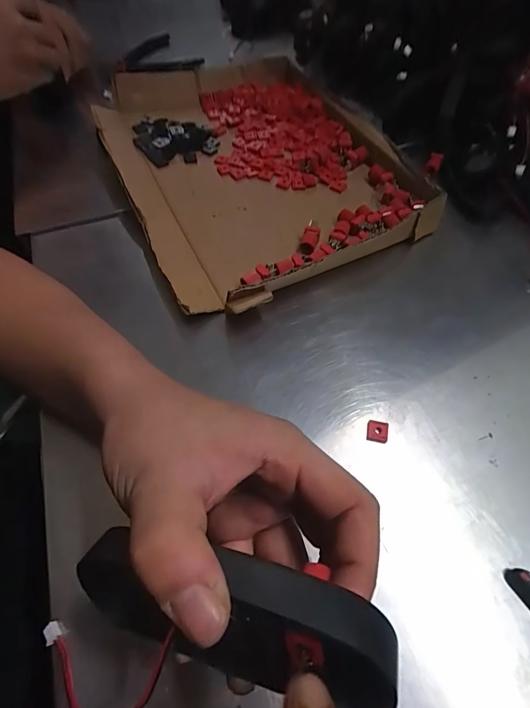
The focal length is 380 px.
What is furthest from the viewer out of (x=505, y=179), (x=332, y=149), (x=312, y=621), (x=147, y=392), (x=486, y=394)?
(x=486, y=394)

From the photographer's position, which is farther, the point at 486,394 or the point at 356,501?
the point at 486,394

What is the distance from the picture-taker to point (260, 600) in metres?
0.110

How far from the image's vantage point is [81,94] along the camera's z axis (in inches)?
20.57

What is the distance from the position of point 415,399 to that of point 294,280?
297 mm

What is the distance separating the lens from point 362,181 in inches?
15.90

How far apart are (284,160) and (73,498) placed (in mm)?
379

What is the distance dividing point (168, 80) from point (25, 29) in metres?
0.153

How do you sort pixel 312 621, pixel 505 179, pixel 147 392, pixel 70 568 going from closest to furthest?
pixel 312 621
pixel 147 392
pixel 70 568
pixel 505 179

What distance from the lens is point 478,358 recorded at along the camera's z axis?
0.467m

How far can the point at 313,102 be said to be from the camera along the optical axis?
446mm

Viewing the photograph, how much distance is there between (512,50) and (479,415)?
0.425 meters

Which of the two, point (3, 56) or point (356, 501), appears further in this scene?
point (3, 56)

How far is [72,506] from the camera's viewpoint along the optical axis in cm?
27.0

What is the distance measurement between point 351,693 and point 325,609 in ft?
0.132

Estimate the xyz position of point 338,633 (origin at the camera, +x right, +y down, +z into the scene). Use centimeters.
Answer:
(2.0, 7.6, 10.2)

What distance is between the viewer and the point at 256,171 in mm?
397

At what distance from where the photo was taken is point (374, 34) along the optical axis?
475mm

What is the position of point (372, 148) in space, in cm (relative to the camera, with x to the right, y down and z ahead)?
(11.4, -21.6, 39.8)

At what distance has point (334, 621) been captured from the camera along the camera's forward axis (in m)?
0.104

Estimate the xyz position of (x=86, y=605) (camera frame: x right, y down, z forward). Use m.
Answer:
(-0.129, 0.181, 0.272)

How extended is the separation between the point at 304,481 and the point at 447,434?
0.414m

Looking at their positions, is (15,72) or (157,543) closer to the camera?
(157,543)
